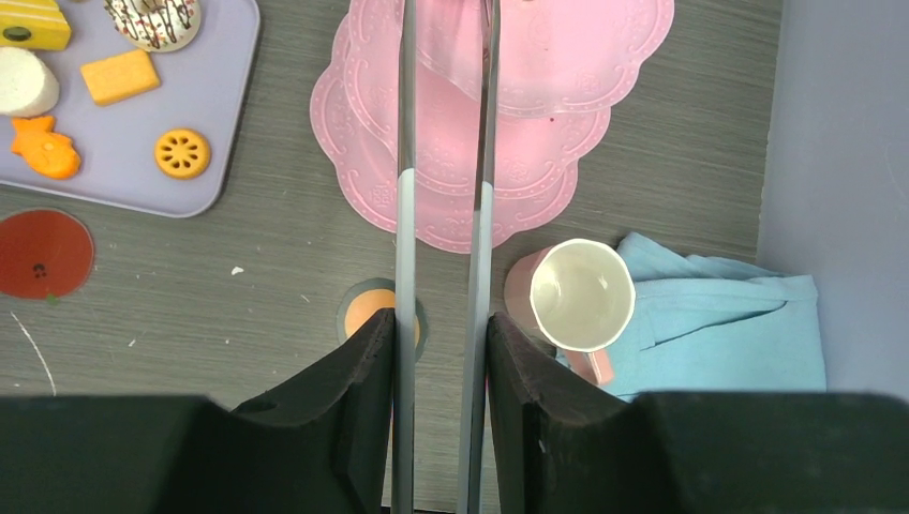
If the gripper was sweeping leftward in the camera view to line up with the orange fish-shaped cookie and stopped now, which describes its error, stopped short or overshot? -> stopped short
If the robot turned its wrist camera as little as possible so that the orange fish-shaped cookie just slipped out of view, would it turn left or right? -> right
